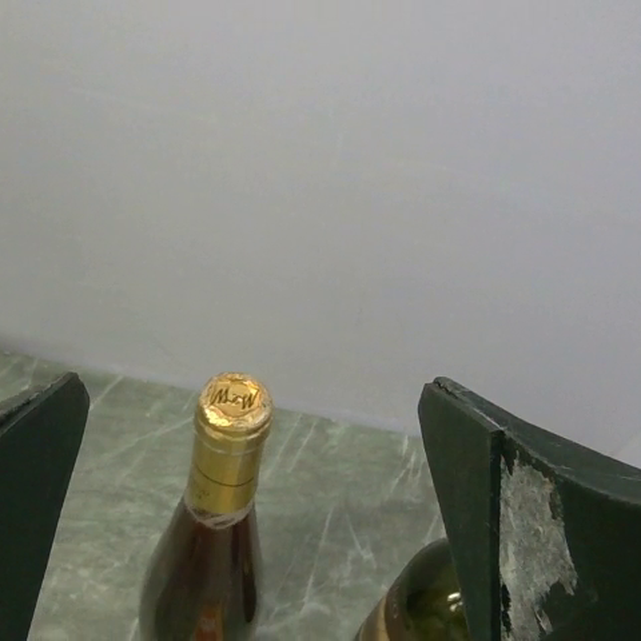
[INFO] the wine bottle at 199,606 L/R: left
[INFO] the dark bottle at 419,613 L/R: right
